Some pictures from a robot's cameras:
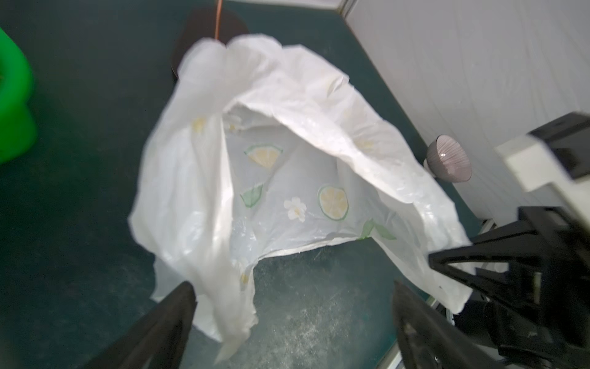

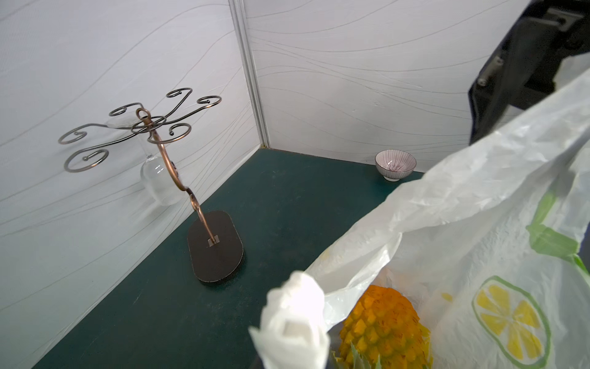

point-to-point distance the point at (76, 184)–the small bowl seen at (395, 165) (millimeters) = 775
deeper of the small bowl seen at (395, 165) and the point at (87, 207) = small bowl seen at (395, 165)
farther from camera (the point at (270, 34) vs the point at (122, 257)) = point at (270, 34)
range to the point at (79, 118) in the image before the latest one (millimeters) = 271
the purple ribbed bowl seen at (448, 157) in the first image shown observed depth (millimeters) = 498
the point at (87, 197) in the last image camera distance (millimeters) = 418
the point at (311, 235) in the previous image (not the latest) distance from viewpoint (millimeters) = 316
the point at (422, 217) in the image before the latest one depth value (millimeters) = 190
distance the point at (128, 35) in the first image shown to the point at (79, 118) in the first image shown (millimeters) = 161
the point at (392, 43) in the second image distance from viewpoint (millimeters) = 550
